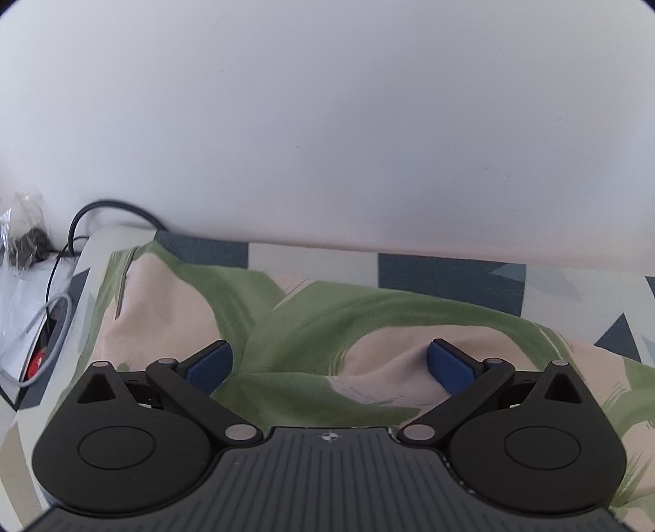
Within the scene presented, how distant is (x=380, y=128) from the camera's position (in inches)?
6.27

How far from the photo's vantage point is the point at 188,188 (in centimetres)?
20.5

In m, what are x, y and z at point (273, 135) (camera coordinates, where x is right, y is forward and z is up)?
(-0.034, 0.170, 0.081)

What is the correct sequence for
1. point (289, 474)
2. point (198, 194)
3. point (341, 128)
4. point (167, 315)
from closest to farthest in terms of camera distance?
point (289, 474), point (341, 128), point (167, 315), point (198, 194)

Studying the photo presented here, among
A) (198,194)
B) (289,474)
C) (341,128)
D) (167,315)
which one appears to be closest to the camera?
(289,474)

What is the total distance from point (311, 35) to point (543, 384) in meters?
0.180

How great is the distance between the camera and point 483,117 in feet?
0.466

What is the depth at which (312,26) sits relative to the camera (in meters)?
0.120

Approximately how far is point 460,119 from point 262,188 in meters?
0.135

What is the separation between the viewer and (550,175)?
0.513 feet

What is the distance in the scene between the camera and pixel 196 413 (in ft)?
0.213

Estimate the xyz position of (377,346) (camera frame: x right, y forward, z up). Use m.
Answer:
(0.025, 0.151, -0.039)

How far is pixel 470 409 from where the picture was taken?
0.067 m

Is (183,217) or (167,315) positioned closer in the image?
(167,315)

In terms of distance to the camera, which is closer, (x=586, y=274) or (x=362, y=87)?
(x=362, y=87)

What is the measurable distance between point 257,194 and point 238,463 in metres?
0.183

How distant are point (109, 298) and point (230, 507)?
222 mm

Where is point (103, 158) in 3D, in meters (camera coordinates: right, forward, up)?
(-0.188, 0.190, 0.093)

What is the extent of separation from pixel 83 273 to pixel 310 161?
223mm

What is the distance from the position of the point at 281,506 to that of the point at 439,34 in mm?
187

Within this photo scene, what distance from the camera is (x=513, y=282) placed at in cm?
18.9

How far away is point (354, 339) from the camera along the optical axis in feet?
0.504
